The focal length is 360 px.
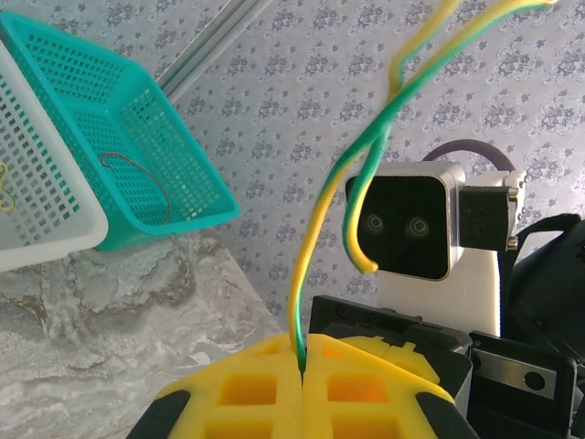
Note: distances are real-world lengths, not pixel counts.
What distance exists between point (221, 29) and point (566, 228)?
740mm

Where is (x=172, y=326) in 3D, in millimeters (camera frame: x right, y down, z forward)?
(-175, 150, 502)

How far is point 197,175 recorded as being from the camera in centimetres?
65.2

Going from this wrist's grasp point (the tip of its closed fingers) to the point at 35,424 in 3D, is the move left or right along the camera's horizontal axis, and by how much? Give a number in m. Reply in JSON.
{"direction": "left", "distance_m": 0.233}

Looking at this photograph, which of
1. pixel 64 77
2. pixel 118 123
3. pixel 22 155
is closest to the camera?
pixel 22 155

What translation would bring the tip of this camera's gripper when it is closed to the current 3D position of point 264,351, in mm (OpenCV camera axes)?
(-9, -6, -13)

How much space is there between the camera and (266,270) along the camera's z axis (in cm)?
79.4

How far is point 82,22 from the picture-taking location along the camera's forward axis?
0.553 metres

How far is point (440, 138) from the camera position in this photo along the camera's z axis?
656mm

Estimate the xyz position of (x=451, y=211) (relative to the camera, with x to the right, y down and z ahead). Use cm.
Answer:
(5.5, -0.3, 12.7)

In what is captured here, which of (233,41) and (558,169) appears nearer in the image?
(558,169)

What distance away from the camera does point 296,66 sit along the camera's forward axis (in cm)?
72.1

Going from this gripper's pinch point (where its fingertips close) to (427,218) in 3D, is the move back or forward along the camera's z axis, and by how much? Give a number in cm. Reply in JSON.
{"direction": "forward", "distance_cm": 3.8}

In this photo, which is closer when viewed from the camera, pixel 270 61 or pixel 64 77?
pixel 64 77

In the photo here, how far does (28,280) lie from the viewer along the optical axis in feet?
1.254

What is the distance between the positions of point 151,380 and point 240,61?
62.4cm

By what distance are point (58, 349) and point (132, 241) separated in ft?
0.511

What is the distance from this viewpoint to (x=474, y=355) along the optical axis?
0.444ft

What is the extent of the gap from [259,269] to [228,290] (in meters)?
0.149

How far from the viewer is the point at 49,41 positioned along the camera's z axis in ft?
1.664

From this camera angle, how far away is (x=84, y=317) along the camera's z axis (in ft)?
1.336

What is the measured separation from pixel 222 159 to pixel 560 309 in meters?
0.714

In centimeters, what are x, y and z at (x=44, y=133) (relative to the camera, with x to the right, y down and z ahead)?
(-27.4, -9.4, 38.5)

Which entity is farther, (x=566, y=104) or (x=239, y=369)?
(x=566, y=104)

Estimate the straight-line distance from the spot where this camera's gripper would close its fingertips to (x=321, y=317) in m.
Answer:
0.073

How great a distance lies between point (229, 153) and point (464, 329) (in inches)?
27.71

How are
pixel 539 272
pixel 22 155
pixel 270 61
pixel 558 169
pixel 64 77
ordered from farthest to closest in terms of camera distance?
pixel 270 61 > pixel 558 169 > pixel 64 77 > pixel 22 155 > pixel 539 272
